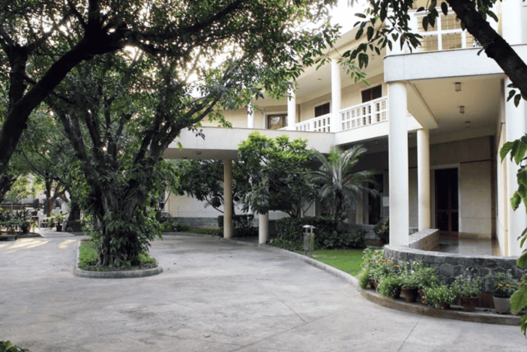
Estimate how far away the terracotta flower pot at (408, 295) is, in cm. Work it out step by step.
Edges: (401, 293), (417, 293)
Physical size ≈ 27.2 cm
Apparent size = 417 − 401 = 16 px
Focal length ≈ 500 px
Depth = focal length × physical size ÷ apparent size = 500 × 27.2 ÷ 16 = 850.0 cm
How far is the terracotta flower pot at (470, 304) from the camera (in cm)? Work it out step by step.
Edges: (459, 299), (478, 299)
Physical size ≈ 29.2 cm
Apparent size = 478 − 459 = 19 px
Depth = focal length × physical size ÷ apparent size = 500 × 29.2 ÷ 19 = 768.4 cm
